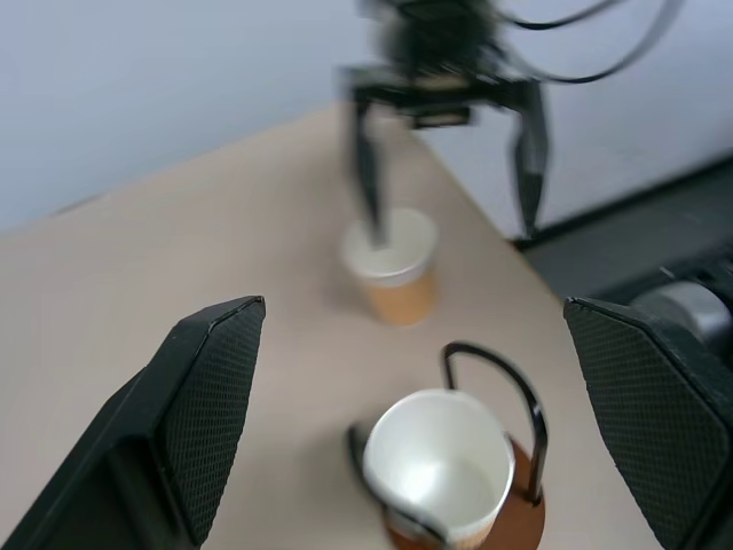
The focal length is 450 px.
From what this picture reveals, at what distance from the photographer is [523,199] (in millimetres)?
220

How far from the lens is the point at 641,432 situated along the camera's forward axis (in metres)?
0.07

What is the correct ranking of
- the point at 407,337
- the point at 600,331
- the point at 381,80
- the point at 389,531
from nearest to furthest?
1. the point at 600,331
2. the point at 381,80
3. the point at 389,531
4. the point at 407,337

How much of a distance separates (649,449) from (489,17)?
197 millimetres

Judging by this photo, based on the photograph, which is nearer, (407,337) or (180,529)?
(180,529)

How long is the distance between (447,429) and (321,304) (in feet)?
0.64

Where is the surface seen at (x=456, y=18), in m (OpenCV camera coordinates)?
(0.040, -0.117, 0.202)

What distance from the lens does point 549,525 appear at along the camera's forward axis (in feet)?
0.90

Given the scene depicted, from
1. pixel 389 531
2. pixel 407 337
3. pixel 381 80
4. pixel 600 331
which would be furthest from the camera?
pixel 407 337

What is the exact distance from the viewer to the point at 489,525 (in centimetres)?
21.6

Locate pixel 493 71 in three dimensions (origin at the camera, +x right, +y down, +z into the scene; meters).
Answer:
(0.060, -0.098, 0.213)

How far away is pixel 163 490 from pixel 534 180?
200mm

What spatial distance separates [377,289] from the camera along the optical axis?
346mm

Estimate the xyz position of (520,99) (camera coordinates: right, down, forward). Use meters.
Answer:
(0.073, -0.085, 0.214)

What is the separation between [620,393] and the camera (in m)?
0.08

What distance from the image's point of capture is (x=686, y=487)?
6.5 cm

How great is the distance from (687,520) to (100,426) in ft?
0.28

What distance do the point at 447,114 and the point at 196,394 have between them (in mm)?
199

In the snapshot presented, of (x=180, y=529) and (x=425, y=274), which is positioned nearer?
(x=180, y=529)

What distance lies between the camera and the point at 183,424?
64 mm

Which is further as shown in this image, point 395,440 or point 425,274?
point 425,274

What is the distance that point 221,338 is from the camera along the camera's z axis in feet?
0.25

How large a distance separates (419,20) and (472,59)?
30mm
